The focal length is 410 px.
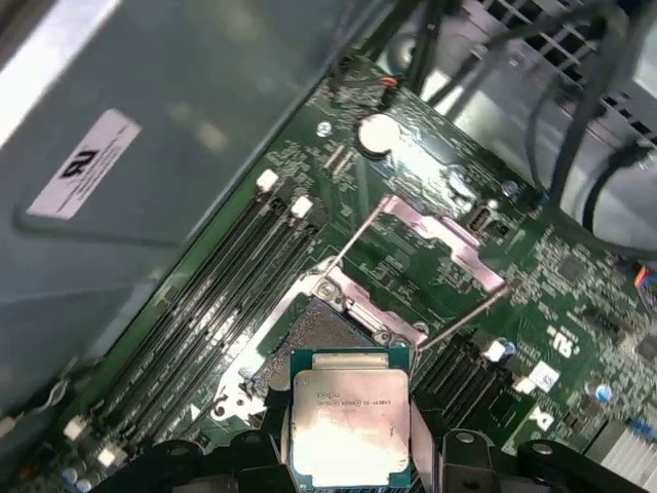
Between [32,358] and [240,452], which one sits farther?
[32,358]

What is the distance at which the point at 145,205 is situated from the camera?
138 mm

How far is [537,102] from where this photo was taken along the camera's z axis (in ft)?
0.74

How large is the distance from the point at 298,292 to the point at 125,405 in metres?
0.10

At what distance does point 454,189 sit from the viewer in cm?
21.1

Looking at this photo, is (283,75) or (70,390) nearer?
(283,75)

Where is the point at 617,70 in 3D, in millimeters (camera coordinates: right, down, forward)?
(101, -63, 139)

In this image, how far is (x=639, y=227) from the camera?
0.23m

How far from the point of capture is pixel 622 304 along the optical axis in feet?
0.69

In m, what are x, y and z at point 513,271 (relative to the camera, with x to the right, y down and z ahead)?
(0.097, 0.010, 0.211)

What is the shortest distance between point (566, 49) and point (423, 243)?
0.12 metres

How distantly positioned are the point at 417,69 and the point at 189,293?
0.17m

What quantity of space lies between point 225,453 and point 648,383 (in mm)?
223

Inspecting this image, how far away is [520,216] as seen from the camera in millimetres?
212

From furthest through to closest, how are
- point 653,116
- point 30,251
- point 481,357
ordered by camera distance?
1. point 481,357
2. point 653,116
3. point 30,251

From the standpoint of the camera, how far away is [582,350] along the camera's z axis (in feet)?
0.69

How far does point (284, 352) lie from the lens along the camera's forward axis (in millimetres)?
205
